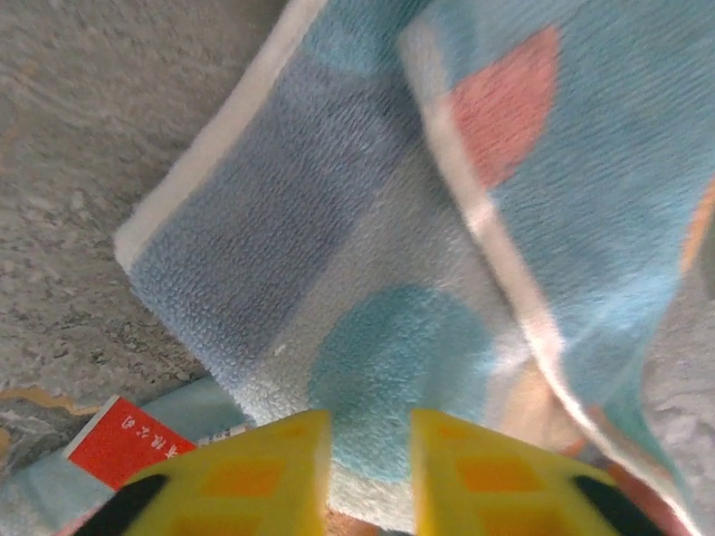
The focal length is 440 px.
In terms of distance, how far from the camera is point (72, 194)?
0.298 ft

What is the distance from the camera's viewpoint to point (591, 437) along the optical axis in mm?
136

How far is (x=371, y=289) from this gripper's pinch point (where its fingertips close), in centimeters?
3.5

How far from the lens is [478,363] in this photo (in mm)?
121

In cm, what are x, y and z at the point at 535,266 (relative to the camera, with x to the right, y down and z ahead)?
(4.5, -0.1, 11.4)

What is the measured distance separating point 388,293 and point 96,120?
0.07 meters

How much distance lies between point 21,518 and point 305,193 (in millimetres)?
99

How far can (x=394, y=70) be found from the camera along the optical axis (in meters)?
0.10

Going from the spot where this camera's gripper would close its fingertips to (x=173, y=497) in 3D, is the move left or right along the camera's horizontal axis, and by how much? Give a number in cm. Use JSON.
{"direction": "left", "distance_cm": 2.7}

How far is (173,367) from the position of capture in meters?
0.11

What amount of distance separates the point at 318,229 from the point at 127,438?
0.07 m

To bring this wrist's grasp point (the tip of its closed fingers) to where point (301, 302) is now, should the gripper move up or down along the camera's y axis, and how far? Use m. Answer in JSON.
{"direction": "up", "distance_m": 0.027}

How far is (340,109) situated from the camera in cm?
10.3

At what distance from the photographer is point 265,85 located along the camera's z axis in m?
0.10

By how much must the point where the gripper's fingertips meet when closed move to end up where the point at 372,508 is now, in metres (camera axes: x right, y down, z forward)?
(0.001, 0.026, 0.018)

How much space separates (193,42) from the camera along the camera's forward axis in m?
0.09

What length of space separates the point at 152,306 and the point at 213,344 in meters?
0.02

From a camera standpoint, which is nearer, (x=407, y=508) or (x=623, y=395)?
(x=407, y=508)

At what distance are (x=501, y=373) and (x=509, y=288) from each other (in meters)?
0.03

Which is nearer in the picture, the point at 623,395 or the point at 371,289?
the point at 371,289

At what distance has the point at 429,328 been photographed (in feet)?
0.37

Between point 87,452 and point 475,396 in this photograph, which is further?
point 475,396

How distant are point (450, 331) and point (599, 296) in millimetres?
41

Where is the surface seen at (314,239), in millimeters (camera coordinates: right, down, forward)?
(-12, -7, 106)

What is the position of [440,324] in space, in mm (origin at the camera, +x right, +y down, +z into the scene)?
(20, 15, 115)
